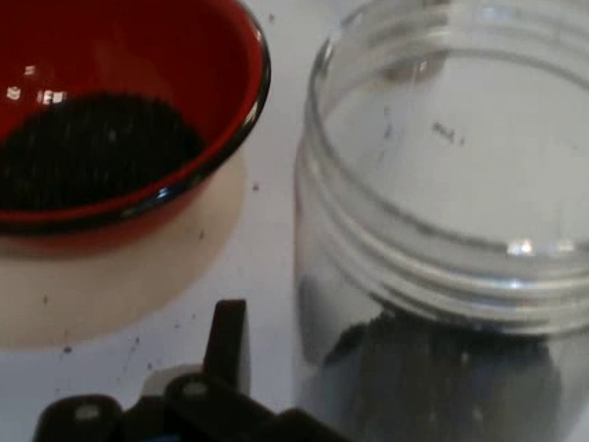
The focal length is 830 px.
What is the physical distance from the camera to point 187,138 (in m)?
0.36

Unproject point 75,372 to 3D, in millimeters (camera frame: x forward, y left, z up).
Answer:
(300, 78, -54)

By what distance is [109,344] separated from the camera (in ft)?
1.01

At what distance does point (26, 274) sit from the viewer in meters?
0.33

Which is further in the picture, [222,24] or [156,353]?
[222,24]

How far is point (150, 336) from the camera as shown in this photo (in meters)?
0.31

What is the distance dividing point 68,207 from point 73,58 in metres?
0.08

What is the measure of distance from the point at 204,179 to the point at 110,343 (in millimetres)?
72

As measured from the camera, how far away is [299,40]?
414 millimetres

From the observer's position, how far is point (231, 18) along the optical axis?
0.33 m

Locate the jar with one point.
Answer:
(496,248)

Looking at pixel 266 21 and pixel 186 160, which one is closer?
pixel 186 160

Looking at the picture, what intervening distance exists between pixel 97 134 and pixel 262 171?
7.6 cm

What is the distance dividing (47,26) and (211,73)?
8.0 centimetres

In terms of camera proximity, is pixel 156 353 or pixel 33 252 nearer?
pixel 156 353

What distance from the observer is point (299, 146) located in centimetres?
36.4

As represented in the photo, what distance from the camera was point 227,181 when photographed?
356 millimetres

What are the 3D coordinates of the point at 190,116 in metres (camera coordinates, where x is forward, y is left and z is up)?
(0.371, 0.047, 0.047)
